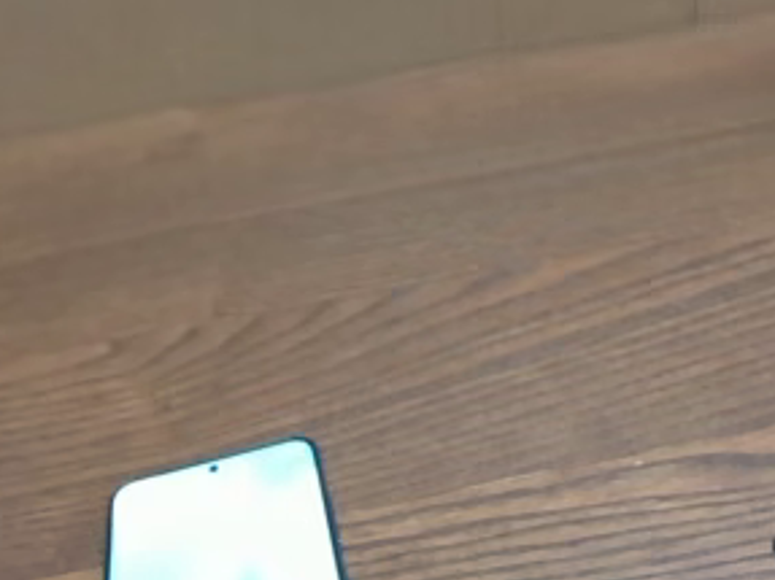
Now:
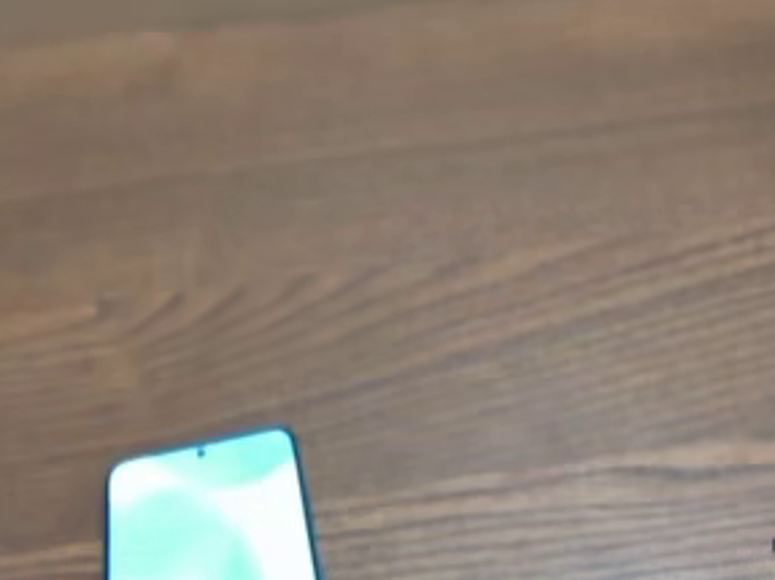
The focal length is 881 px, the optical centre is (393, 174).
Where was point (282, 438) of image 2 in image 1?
[302, 448]
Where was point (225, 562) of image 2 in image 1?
[238, 574]
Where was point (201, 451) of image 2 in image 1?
[213, 467]
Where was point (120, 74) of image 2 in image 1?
[142, 146]
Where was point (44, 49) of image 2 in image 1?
[69, 133]
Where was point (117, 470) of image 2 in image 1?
[121, 493]
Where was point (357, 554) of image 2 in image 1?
[390, 563]
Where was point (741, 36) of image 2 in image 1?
[766, 63]
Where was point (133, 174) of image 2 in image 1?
[152, 227]
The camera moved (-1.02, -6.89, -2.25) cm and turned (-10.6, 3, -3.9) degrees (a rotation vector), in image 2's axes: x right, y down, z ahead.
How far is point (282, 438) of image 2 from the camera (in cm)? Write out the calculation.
Same point in image 1: (302, 448)
Lens distortion: small
Without the rotation = (302, 448) rotated by (10.6, -3, 3.9) degrees = (247, 270)
Disparity in y = 270 - 438 = -168 px
Pixels from centre = 270 - 174 = 96 px
Depth = (focal length × move down - pixels from centre × move ahead) / disparity = (881 × (-6.89) - 96 × (-2.25)) / (-168) = (-6070.09 - (-216)) / (-168) = -5854.09 / (-168) = 34.8 cm
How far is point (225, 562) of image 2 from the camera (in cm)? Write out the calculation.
Same point in image 1: (238, 574)
Lens distortion: small
Without the rotation = (238, 574) rotated by (10.6, -3, 3.9) degrees = (181, 382)
Disparity in y = 382 - 562 = -180 px
Pixels from centre = 382 - 174 = 208 px
Depth = (focal length × move down - pixels from centre × move ahead) / disparity = (881 × (-6.89) - 208 × (-2.25)) / (-180) = (-6070.09 - (-468)) / (-180) = -5602.09 / (-180) = 31.1 cm
